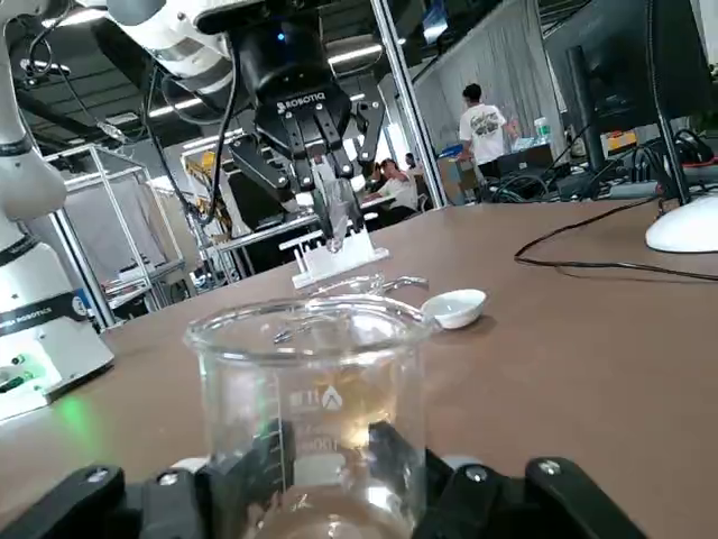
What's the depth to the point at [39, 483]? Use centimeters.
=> 39.8cm
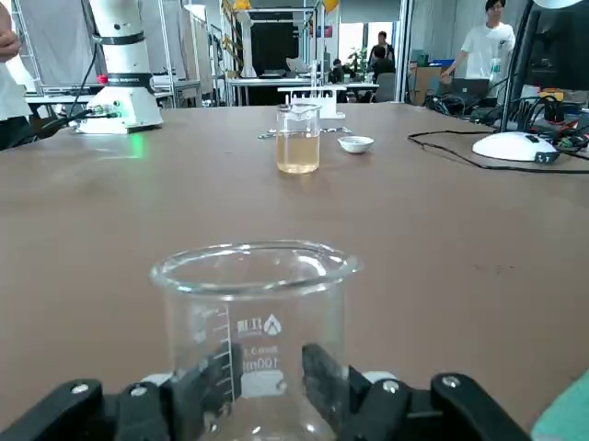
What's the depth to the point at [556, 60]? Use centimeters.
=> 115.0cm
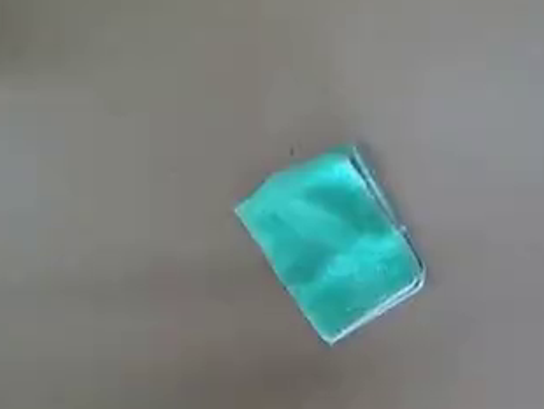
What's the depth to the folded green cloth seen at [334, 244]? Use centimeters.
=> 58.5cm
